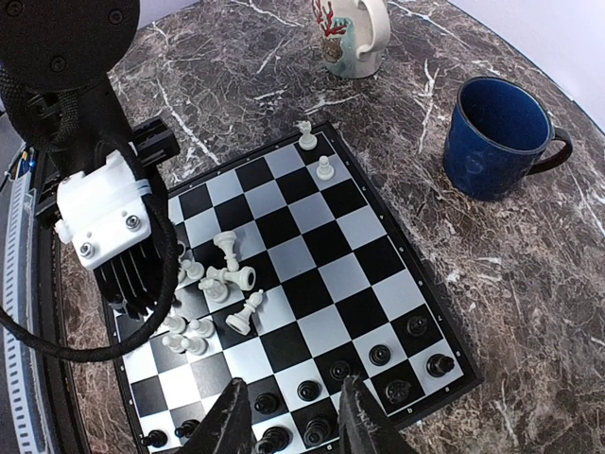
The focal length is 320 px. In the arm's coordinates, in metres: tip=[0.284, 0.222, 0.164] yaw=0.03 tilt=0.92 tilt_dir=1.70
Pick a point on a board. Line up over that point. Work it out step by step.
Board: pixel (343, 279)
Spot straight below the gripper: (321, 385)
Gap right in the image: about 0.019 m
Gap up in the image: about 0.080 m
Image right, in the arm's axes = (cos(yaw), sin(yaw)) = (cos(0.03), sin(0.03)) = (1.000, 0.030)
Image up, in the arm's axes = (-sin(yaw), cos(yaw)) = (-0.030, 1.000)
Move = gap right * image right + gap up * image up = 0.019 * (1.000, 0.030) + 0.080 * (-0.030, 1.000) = (0.017, 0.081) m
Target = tip + move = (0.284, 0.222) + (0.017, 0.081) = (0.301, 0.303) m
Distance to move = sqrt(0.017^2 + 0.081^2) = 0.083 m
Already lined up (within 0.02 m)? 0.083 >= 0.02, so no
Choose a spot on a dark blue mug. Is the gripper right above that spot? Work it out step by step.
Dark blue mug: pixel (501, 134)
Spot straight below the gripper: (321, 385)
Gap right in the image: about 0.191 m
Gap up in the image: about 0.204 m
Image right, in the arm's axes = (cos(yaw), sin(yaw)) = (cos(0.03), sin(0.03)) = (1.000, 0.030)
Image up, in the arm's axes = (-sin(yaw), cos(yaw)) = (-0.030, 1.000)
Move = gap right * image right + gap up * image up = 0.191 * (1.000, 0.030) + 0.204 * (-0.030, 1.000) = (0.185, 0.210) m
Target = tip + move = (0.284, 0.222) + (0.185, 0.210) = (0.469, 0.432) m
Distance to move = sqrt(0.185^2 + 0.210^2) = 0.280 m
Lined up (within 0.02 m)? 0.280 >= 0.02, so no
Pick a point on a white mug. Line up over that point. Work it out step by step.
White mug: pixel (355, 26)
Spot straight below the gripper: (321, 385)
Gap right in the image: about 0.059 m
Gap up in the image: about 0.329 m
Image right, in the arm's axes = (cos(yaw), sin(yaw)) = (cos(0.03), sin(0.03)) = (1.000, 0.030)
Image up, in the arm's axes = (-sin(yaw), cos(yaw)) = (-0.030, 1.000)
Move = gap right * image right + gap up * image up = 0.059 * (1.000, 0.030) + 0.329 * (-0.030, 1.000) = (0.049, 0.331) m
Target = tip + move = (0.284, 0.222) + (0.049, 0.331) = (0.333, 0.553) m
Distance to move = sqrt(0.049^2 + 0.331^2) = 0.335 m
Already lined up (within 0.02 m)? 0.335 >= 0.02, so no
